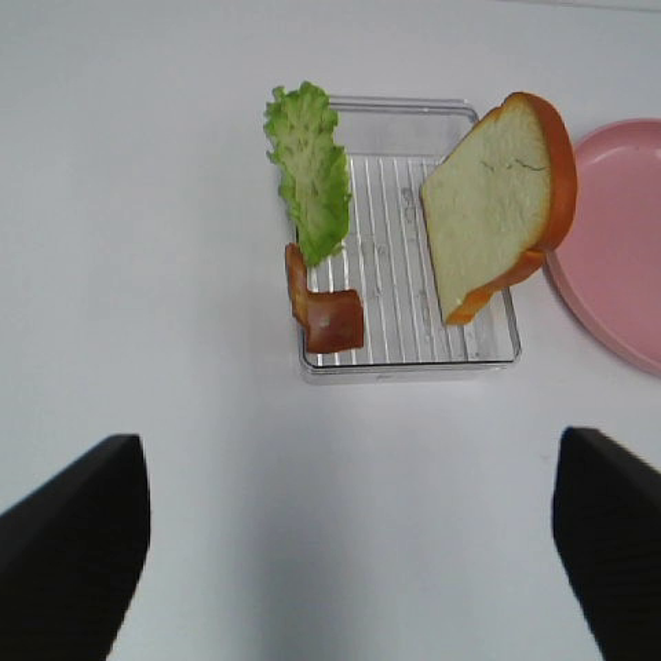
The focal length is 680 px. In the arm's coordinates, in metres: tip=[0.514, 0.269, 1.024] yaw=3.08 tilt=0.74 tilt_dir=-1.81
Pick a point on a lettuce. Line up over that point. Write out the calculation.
Lettuce: at (302, 120)
Going straight down, the gripper lands at: (254, 533)
Offset right in the picture: about 0.012 m
Offset up in the picture: about 0.243 m
Picture right, in the arm's axes = (cos(yaw), sin(yaw)) = (cos(3.08), sin(3.08)) = (-0.998, 0.062)
Picture up, in the arm's axes = (-sin(yaw), cos(yaw)) = (-0.062, -0.998)
Move = offset right * picture right + offset up * picture up = 0.012 * (-0.998, 0.062) + 0.243 * (-0.062, -0.998) = (-0.027, -0.242) m
Target = tip + move = (0.514, 0.269) + (-0.027, -0.242) = (0.487, 0.027) m
Distance to move = sqrt((-0.027)^2 + (-0.242)^2) = 0.244 m
Already lined up (within 0.02 m)? 0.244 >= 0.02, so no
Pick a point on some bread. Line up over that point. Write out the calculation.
Bread: at (500, 196)
Going straight down, the gripper lands at: (254, 533)
Offset right in the picture: about 0.126 m
Offset up in the picture: about 0.185 m
Picture right, in the arm's axes = (cos(yaw), sin(yaw)) = (cos(3.08), sin(3.08)) = (-0.998, 0.062)
Picture up, in the arm's axes = (-sin(yaw), cos(yaw)) = (-0.062, -0.998)
Move = offset right * picture right + offset up * picture up = 0.126 * (-0.998, 0.062) + 0.185 * (-0.062, -0.998) = (-0.137, -0.177) m
Target = tip + move = (0.514, 0.269) + (-0.137, -0.177) = (0.377, 0.092) m
Distance to move = sqrt((-0.137)^2 + (-0.177)^2) = 0.224 m
Already lined up (within 0.02 m)? 0.224 >= 0.02, so no
